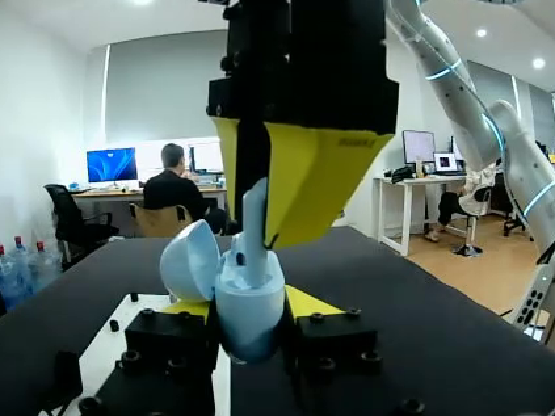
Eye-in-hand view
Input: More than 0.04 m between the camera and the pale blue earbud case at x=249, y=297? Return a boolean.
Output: True
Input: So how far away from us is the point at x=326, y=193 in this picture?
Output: Looks like 0.07 m.
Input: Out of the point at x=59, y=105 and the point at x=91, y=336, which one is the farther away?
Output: It's the point at x=59, y=105.
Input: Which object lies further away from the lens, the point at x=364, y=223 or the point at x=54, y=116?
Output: The point at x=364, y=223, it's more distant.
